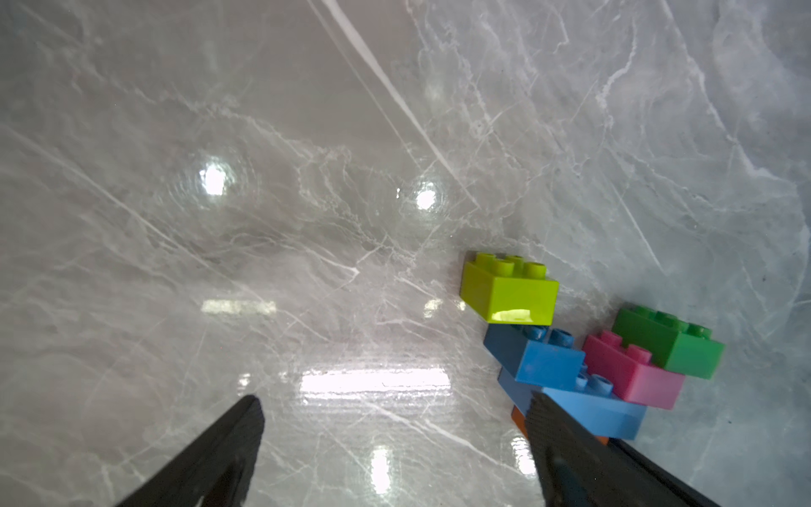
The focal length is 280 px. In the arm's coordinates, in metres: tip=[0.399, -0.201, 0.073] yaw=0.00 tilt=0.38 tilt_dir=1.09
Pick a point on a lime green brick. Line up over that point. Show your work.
Lime green brick: pixel (508, 291)
Where the gripper would land: (378, 337)
Offset right in the image: about 0.053 m
Offset up in the image: about 0.029 m
Image right, in the arm's axes = (cos(yaw), sin(yaw)) = (cos(0.00), sin(0.00)) = (1.000, 0.000)
Image up, in the arm's axes = (-sin(yaw), cos(yaw)) = (0.000, 1.000)
Move = offset right * image right + offset up * image up = 0.053 * (1.000, 0.000) + 0.029 * (0.000, 1.000) = (0.053, 0.029) m
Goal = tip + move = (0.399, -0.201) + (0.053, 0.029) = (0.452, -0.172) m
Distance to move = sqrt(0.053^2 + 0.029^2) = 0.060 m
Lined up before the move (within 0.02 m)? 0.060 >= 0.02, so no
